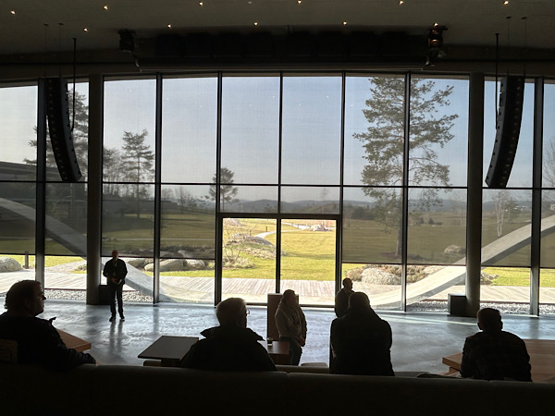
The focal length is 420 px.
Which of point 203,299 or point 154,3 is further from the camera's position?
point 203,299

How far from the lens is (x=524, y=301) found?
984 centimetres

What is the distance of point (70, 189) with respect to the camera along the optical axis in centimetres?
1050

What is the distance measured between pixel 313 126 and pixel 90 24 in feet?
17.0

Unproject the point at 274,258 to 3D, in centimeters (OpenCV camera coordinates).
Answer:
(-8, 121, 1008)

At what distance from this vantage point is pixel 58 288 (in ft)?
35.0

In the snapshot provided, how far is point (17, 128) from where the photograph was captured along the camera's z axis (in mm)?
10711

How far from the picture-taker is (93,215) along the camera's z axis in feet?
33.4

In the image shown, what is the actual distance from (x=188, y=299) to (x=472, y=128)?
7849mm

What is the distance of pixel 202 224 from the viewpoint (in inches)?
400

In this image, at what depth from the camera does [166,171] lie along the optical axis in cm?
1027

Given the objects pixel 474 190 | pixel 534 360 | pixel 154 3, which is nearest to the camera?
pixel 534 360

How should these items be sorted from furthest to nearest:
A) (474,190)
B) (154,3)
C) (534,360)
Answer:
1. (474,190)
2. (154,3)
3. (534,360)

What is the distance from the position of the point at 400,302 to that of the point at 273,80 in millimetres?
6083

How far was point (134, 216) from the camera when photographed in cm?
1031

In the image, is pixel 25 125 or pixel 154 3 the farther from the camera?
pixel 25 125

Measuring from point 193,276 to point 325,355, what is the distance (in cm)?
462

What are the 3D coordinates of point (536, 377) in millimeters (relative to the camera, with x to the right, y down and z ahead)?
(2379, 1556, 3840)

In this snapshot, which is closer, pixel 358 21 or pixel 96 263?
pixel 358 21

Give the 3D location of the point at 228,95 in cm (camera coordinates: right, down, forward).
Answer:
(-117, -272, 1012)

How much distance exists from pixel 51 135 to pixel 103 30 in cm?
247

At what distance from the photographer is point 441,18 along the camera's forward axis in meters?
8.00

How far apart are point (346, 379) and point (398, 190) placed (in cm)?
783
